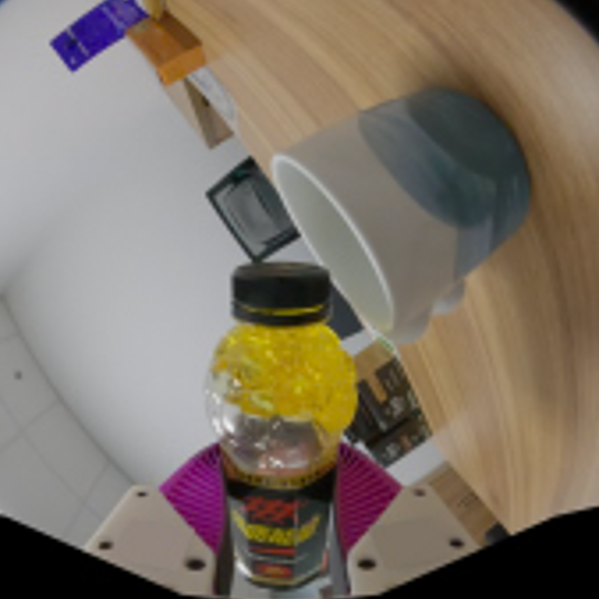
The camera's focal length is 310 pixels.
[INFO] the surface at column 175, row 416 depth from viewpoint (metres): 1.8
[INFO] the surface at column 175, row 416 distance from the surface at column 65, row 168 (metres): 1.7
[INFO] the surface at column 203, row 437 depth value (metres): 1.8
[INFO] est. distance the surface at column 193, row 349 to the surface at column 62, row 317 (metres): 1.0
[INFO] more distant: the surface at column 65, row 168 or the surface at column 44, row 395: surface at column 44, row 395
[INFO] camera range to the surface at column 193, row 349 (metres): 1.7
